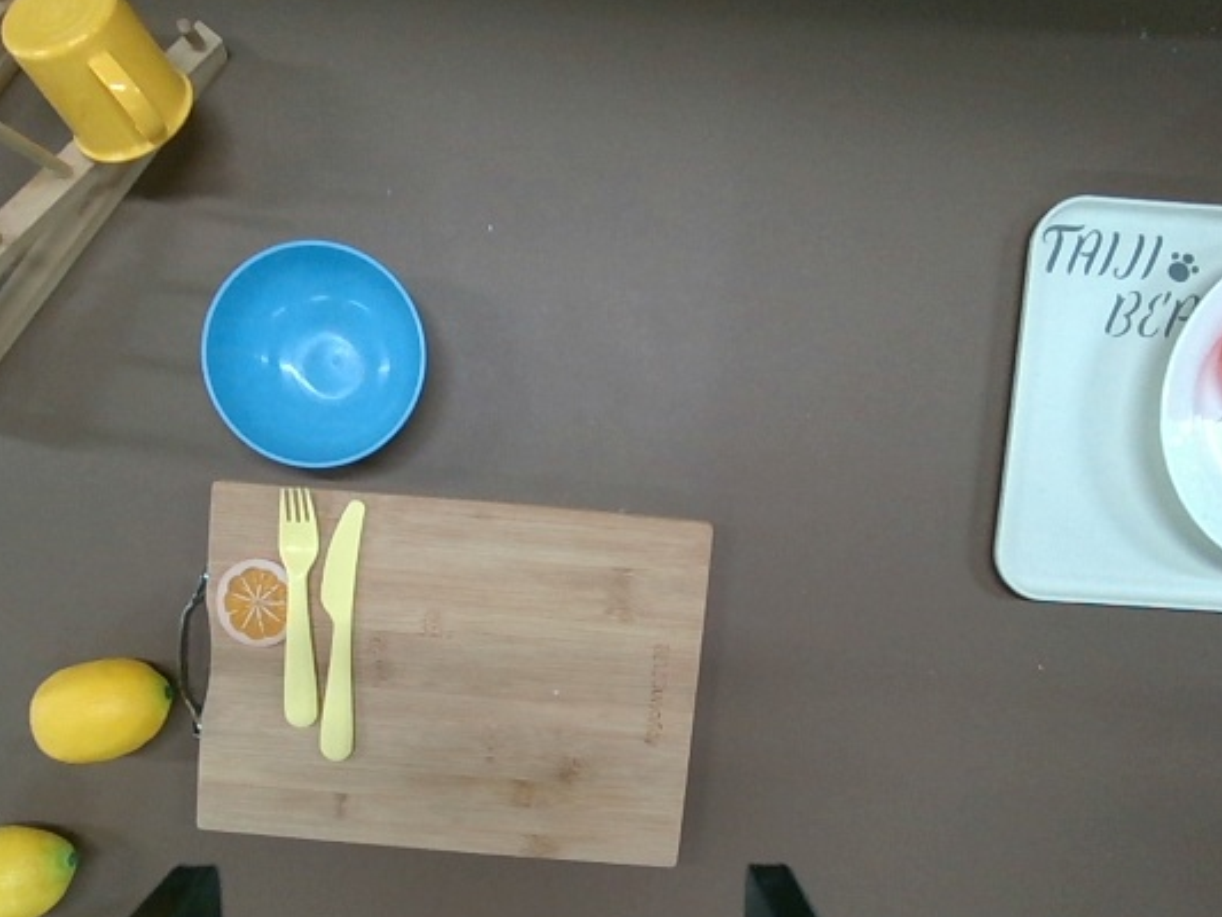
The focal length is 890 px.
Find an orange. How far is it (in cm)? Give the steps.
Position in the image: (251, 585)
Opposite edges: (251, 560), (251, 645)
Span in pixels = 645 − 560 = 85 px
Physical span ≈ 5.6 cm
Depth = focal length × physical span / span in pixels = 890 × 5.6 / 85 = 58.6 cm
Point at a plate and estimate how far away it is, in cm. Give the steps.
Position in the image: (1213, 441)
Opposite edges: (1213, 287), (1213, 542)
Span in pixels = 542 − 287 = 255 px
Physical span ≈ 17.0 cm
Depth = focal length × physical span / span in pixels = 890 × 17.0 / 255 = 59.3 cm
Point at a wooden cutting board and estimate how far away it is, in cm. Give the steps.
Position in the image: (526, 654)
Opposite edges: (211, 656), (693, 693)
Span in pixels = √((693 − 211)² + (693 − 656)²) = 483 px
Physical span ≈ 32.3 cm
Depth = focal length × physical span / span in pixels = 890 × 32.3 / 483 = 59.5 cm
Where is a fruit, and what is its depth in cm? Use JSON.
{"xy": [8, 876], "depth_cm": 55.9}
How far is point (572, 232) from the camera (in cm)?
58.2
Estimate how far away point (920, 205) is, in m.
0.585
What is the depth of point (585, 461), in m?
0.596
